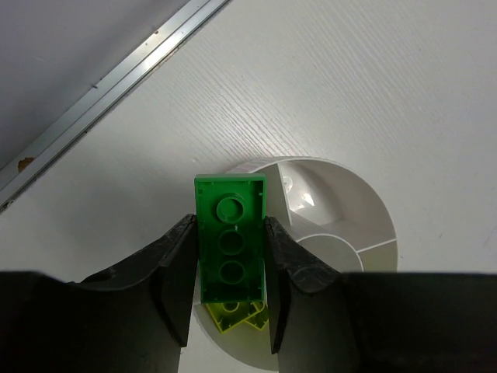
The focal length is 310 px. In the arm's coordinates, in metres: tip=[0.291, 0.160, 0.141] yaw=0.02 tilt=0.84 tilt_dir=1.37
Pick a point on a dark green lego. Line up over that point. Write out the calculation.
Dark green lego: at (231, 249)
Spot straight below the gripper: (231, 223)
Offset right in the picture ≈ -0.002 m
Offset up in the picture ≈ -0.010 m
Picture right, in the arm's axes = (cos(yaw), sin(yaw)) = (cos(0.02), sin(0.02)) = (1.000, 0.020)
Picture up, in the arm's axes = (-sin(yaw), cos(yaw)) = (-0.020, 1.000)
Move = offset right × picture right + offset up × picture up = -0.002 × (1.000, 0.020) + (-0.010) × (-0.020, 1.000) = (-0.002, -0.010) m
Goal = tip + move = (0.291, 0.160) + (-0.002, -0.010) = (0.289, 0.150) m
Length of the move = √((-0.002)² + (-0.010)²) = 0.010 m
Lined up to begin with (within 0.02 m)? 0.010 < 0.02, so yes
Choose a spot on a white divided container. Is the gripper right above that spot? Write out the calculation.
White divided container: at (373, 214)
Spot straight below the gripper: (231, 223)
Offset right in the picture ≈ 0.112 m
Offset up in the picture ≈ -0.006 m, ignoring height (the point only appears above the landing spot because of the viewpoint)
Picture right, in the arm's axes = (cos(yaw), sin(yaw)) = (cos(0.02), sin(0.02)) = (1.000, 0.020)
Picture up, in the arm's axes = (-sin(yaw), cos(yaw)) = (-0.020, 1.000)
Move = offset right × picture right + offset up × picture up = 0.112 × (1.000, 0.020) + (-0.006) × (-0.020, 1.000) = (0.112, -0.004) m
Goal = tip + move = (0.291, 0.160) + (0.112, -0.004) = (0.403, 0.156) m
Length of the move = √(0.112² + (-0.004)²) = 0.112 m
Lined up (within 0.02 m)? 0.112 ≥ 0.02, so no
